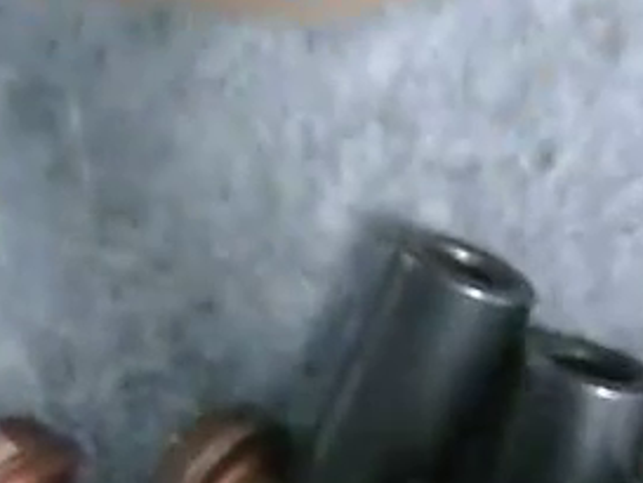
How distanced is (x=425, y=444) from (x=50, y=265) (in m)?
0.069

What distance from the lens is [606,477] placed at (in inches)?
4.32

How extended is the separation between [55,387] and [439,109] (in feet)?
0.239

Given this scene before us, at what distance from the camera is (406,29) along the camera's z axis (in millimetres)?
132

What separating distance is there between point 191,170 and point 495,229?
44 millimetres

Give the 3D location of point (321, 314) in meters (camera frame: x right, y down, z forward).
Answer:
(0.000, 0.010, 0.142)

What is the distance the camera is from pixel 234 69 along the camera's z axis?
0.474 ft

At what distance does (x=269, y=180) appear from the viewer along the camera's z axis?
5.67 inches

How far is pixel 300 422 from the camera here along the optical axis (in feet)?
0.479

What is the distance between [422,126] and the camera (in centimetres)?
13.3

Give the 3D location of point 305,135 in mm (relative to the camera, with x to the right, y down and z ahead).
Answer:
(-2, -14, 141)

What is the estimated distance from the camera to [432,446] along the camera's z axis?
0.389ft

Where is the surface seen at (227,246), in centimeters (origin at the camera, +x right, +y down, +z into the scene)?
(-1.2, 0.1, 14.8)

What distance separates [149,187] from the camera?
15.3 cm

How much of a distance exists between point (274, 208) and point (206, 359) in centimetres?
2.4

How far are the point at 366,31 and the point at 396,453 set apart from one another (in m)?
0.052

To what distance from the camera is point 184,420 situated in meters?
0.155
